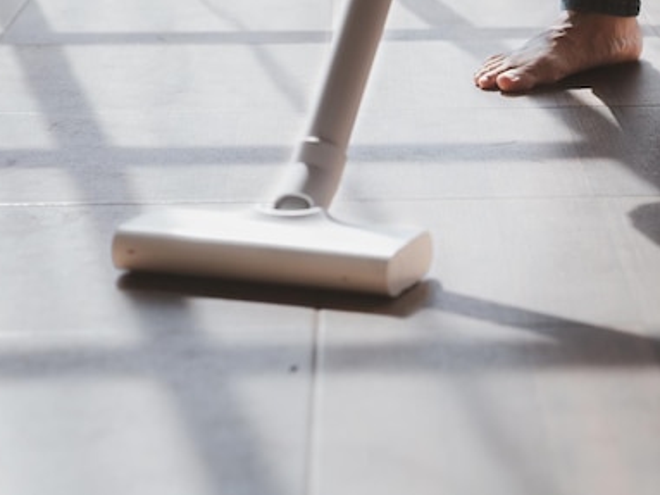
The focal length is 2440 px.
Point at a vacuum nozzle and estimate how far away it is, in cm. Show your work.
Pixel: (274, 249)
Endpoints: (112, 238), (429, 259)
Apparent size = sqrt((429 - 112)^2 + (259 - 238)^2) = 318 px
Physical size ≈ 25.0 cm
Depth = focal length * physical size / apparent size = 2440 * 25.0 / 318 = 191.8 cm
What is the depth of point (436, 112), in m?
2.38
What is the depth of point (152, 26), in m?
2.74
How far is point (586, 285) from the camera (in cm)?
194.2
